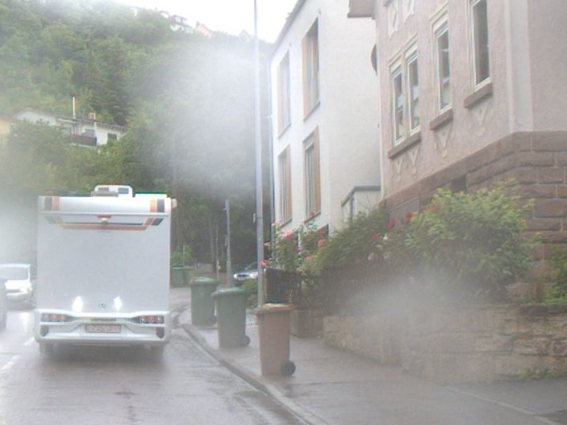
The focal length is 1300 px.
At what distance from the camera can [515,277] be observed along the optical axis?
1632 cm

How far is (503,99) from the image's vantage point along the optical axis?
1979 cm

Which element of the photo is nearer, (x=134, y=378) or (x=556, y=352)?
(x=556, y=352)

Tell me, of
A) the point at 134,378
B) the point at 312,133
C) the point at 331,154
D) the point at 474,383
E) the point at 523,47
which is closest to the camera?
the point at 474,383

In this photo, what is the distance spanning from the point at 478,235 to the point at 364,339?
4.53 m

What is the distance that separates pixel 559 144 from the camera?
19.1 meters

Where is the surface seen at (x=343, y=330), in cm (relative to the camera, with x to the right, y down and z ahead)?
(98, 188, 2200)

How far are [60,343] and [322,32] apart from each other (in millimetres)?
17968

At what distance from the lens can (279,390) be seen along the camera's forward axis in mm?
15607

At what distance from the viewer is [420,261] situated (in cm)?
1971

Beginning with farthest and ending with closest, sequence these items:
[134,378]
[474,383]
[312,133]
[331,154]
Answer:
[312,133], [331,154], [134,378], [474,383]

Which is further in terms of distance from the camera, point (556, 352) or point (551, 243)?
point (551, 243)

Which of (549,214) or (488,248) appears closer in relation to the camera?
(488,248)

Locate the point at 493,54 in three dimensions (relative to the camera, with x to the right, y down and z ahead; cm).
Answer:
(311, -226, 2020)

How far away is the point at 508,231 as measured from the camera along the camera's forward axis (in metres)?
16.3

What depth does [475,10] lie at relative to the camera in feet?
70.1

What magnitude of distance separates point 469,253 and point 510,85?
4223mm

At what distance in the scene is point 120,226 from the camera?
20.8 meters

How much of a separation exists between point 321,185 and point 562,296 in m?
21.1

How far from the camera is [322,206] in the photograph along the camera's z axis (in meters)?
37.2

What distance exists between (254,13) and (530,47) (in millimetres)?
13008

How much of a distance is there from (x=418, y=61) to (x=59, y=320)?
8.32 meters

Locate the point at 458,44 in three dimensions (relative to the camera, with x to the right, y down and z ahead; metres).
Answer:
(2.85, -2.63, 22.07)
